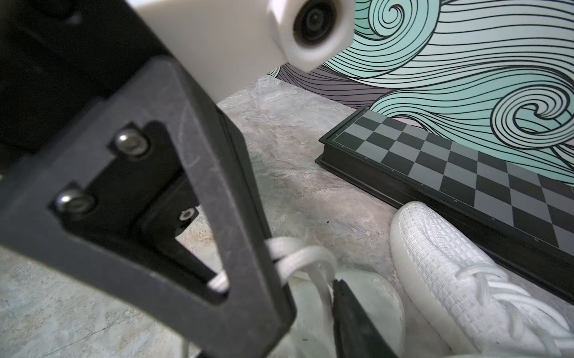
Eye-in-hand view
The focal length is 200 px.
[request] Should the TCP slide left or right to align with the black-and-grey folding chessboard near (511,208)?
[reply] right
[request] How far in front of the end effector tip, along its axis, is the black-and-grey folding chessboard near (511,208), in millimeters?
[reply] 126
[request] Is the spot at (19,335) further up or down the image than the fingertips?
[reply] down
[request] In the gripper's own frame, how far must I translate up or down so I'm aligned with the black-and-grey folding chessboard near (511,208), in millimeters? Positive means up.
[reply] -42
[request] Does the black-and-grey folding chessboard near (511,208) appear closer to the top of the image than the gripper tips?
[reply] yes
